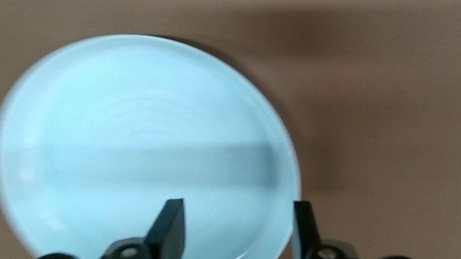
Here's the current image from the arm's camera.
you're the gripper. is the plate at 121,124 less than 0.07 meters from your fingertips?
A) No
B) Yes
A) No
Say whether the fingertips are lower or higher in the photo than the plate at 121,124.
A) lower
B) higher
A) lower
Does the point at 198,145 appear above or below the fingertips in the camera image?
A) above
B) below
A) above
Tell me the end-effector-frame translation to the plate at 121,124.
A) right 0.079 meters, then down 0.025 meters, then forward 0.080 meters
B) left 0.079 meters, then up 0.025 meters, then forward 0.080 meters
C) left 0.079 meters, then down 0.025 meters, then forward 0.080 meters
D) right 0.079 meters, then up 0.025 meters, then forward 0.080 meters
B) left 0.079 meters, then up 0.025 meters, then forward 0.080 meters
